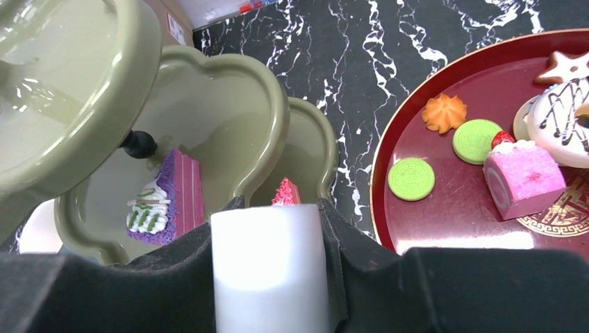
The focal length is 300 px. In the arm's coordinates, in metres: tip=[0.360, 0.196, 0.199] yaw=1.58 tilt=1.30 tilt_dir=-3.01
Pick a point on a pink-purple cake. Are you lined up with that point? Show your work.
Pink-purple cake: at (166, 214)
Going straight down, the gripper lands at: (361, 250)
Offset right in the picture ~ -0.096 m
Offset up in the picture ~ 0.010 m
Picture right, in the arm's axes = (cos(yaw), sin(yaw)) = (cos(1.58), sin(1.58)) = (-0.009, 1.000)
Picture up, in the arm's axes = (-sin(yaw), cos(yaw)) = (-1.000, -0.009)
Move = offset right * picture right + offset up * picture up = -0.096 * (-0.009, 1.000) + 0.010 * (-1.000, -0.009) = (-0.009, -0.096) m
Goal = tip + move = (0.360, 0.196) + (-0.009, -0.096) = (0.351, 0.100) m
Distance to move = sqrt((-0.009)**2 + (-0.096)**2) = 0.096 m
Lined up (within 0.02 m)? 0.096 >= 0.02, so no
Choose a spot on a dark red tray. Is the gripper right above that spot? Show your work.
Dark red tray: at (453, 220)
Going straight down, the gripper lands at: (361, 250)
Offset right in the picture ~ 0.088 m
Offset up in the picture ~ 0.021 m
Picture right, in the arm's axes = (cos(yaw), sin(yaw)) = (cos(1.58), sin(1.58)) = (-0.009, 1.000)
Picture up, in the arm's axes = (-sin(yaw), cos(yaw)) = (-1.000, -0.009)
Move = offset right * picture right + offset up * picture up = 0.088 * (-0.009, 1.000) + 0.021 * (-1.000, -0.009) = (-0.022, 0.088) m
Goal = tip + move = (0.360, 0.196) + (-0.022, 0.088) = (0.338, 0.284) m
Distance to move = sqrt((-0.022)**2 + 0.088**2) = 0.091 m
Lined up (within 0.02 m)? 0.091 >= 0.02, so no
